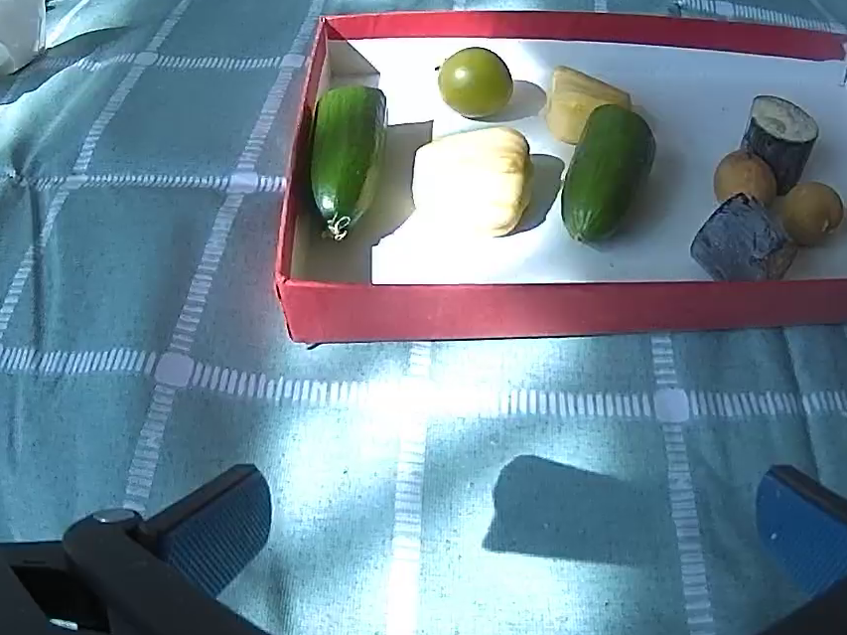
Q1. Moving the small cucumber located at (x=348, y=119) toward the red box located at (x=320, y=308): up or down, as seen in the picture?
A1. down

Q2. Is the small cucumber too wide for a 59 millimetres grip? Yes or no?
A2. No

